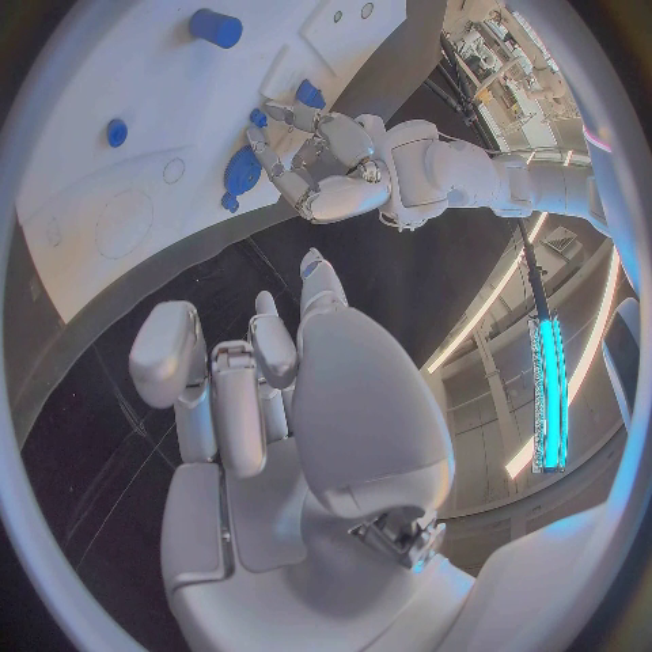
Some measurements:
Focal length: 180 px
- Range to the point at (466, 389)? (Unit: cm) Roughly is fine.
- Roughly 234 cm from the viewpoint.
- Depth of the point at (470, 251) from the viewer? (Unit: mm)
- Its depth is about 811 mm.
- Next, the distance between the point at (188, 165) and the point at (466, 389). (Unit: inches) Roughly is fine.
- Approximately 138 in.
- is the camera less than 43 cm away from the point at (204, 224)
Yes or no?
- yes
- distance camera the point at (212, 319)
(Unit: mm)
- About 703 mm from the camera.
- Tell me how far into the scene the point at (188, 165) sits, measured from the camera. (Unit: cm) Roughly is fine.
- Close to 13 cm.
